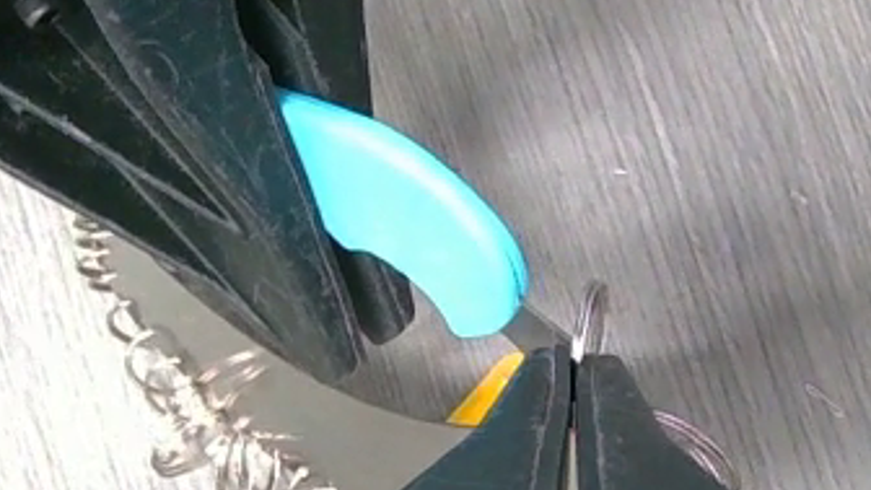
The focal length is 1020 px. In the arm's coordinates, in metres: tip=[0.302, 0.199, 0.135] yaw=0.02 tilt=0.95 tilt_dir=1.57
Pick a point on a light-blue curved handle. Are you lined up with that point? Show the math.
Light-blue curved handle: at (390, 203)
Where the gripper would land, going straight down: (572, 374)
Gap right in the picture ≈ -0.027 m
Gap up in the picture ≈ 0.026 m
Picture right, in the arm's axes = (cos(yaw), sin(yaw)) = (cos(0.02), sin(0.02)) = (1.000, 0.020)
Picture up, in the arm's axes = (-sin(yaw), cos(yaw)) = (-0.020, 1.000)
Move = gap right · picture right + gap up · picture up = -0.027 · (1.000, 0.020) + 0.026 · (-0.020, 1.000) = (-0.028, 0.025) m
Target = tip + move = (0.302, 0.199) + (-0.028, 0.025) = (0.274, 0.224) m
Distance to move = √((-0.028)² + 0.025²) = 0.038 m
Lined up (within 0.02 m)? 0.038 ≥ 0.02, so no
